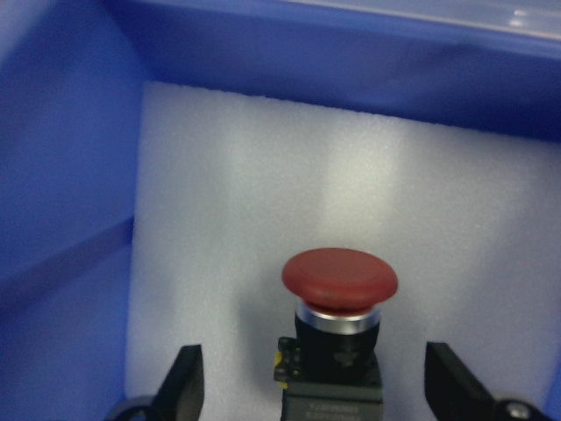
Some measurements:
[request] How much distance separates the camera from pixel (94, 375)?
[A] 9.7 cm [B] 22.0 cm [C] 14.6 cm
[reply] C
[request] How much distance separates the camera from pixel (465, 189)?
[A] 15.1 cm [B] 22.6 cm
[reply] A
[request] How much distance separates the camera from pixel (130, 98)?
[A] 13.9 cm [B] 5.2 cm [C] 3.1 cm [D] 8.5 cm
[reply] A
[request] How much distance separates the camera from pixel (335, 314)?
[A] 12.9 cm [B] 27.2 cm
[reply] A
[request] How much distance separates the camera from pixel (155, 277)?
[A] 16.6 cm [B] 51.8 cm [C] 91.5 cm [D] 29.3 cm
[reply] A
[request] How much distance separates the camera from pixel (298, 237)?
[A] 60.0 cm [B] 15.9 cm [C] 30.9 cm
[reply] B
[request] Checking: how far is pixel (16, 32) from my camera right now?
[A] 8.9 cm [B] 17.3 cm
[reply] A
